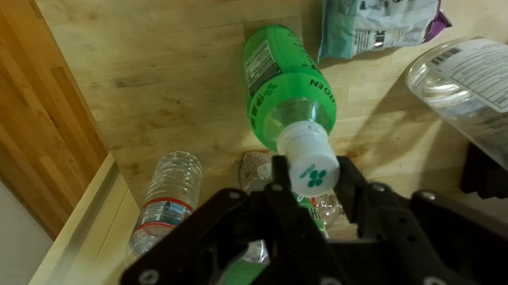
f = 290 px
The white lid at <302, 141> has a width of twenty-five millimetres.
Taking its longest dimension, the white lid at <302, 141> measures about forty-five millimetres.
